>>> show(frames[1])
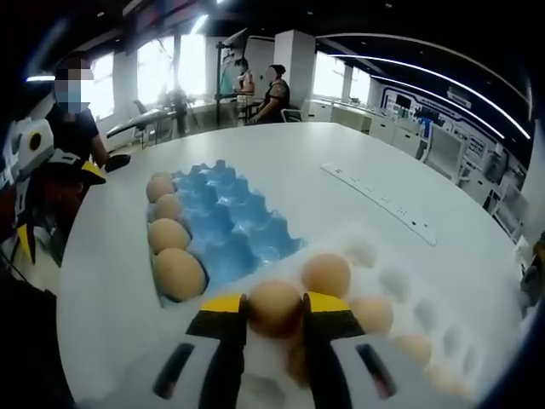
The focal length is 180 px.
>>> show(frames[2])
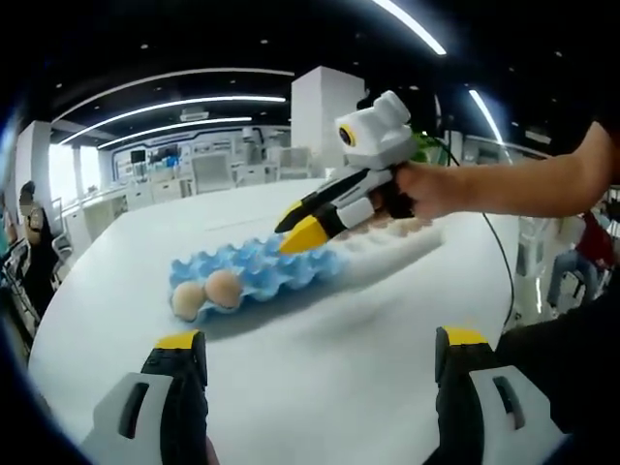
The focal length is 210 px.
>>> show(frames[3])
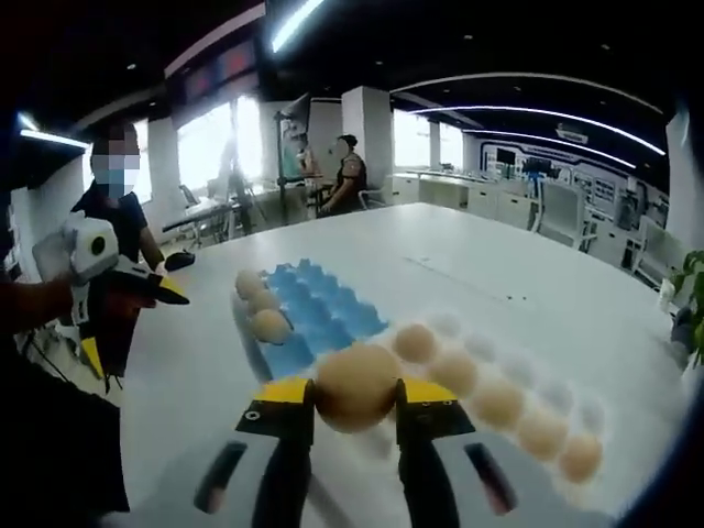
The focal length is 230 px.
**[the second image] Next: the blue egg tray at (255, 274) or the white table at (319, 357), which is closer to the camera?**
the white table

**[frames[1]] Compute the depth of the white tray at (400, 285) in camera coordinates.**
13.4 cm

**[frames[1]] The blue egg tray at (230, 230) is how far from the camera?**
18.9 cm

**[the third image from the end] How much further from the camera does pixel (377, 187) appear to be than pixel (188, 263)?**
22.6 cm

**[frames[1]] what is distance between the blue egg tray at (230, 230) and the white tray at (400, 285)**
18.8 cm

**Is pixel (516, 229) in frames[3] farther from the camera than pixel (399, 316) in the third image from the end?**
yes

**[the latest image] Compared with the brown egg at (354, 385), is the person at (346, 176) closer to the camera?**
no

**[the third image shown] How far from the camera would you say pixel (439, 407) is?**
7.4 cm

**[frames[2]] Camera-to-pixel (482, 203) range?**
17.9 cm

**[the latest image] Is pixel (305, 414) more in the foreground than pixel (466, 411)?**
yes

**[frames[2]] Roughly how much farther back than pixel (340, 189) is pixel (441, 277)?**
4.9 cm

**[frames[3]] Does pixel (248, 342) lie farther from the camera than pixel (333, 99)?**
no

